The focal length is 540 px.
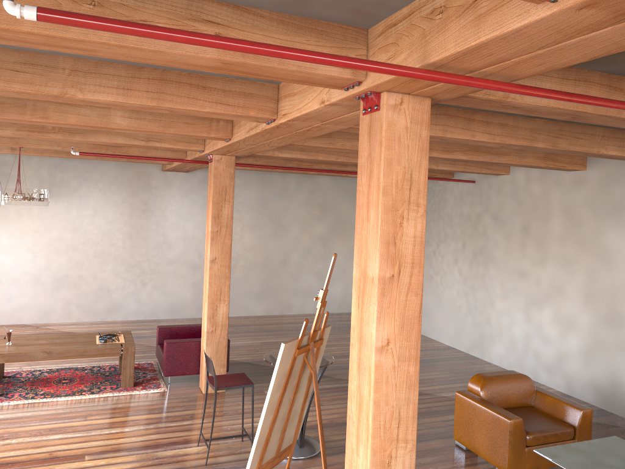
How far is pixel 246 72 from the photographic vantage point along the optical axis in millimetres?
2776

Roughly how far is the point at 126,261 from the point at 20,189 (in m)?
4.00

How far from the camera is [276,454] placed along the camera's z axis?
12.8ft

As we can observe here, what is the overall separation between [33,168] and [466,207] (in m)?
8.18

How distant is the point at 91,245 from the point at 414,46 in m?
9.76

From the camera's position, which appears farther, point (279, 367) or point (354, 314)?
point (279, 367)

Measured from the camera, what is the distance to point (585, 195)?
24.3ft

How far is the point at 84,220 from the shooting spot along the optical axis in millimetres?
10695

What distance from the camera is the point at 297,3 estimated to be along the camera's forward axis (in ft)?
8.23

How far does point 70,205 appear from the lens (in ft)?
34.8

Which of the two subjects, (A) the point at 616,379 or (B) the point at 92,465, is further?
(A) the point at 616,379

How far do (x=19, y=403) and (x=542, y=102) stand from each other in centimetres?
644

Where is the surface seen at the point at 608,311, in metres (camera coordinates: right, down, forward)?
(3.84, 1.32, 7.01)

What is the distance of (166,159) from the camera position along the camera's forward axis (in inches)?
297

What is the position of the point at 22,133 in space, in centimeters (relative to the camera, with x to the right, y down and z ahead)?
(-328, -86, 612)

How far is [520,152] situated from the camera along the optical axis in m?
6.96

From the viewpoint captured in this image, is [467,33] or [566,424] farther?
[566,424]

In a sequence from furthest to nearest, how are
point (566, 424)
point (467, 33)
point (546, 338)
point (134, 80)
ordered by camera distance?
point (546, 338), point (566, 424), point (134, 80), point (467, 33)

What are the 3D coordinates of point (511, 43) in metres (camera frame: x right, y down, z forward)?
(0.73, -0.61, 1.99)

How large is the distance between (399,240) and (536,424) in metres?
3.54

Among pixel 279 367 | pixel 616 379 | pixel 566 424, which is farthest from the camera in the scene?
pixel 616 379

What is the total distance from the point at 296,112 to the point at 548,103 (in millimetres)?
1622

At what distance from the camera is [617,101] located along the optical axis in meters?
2.72
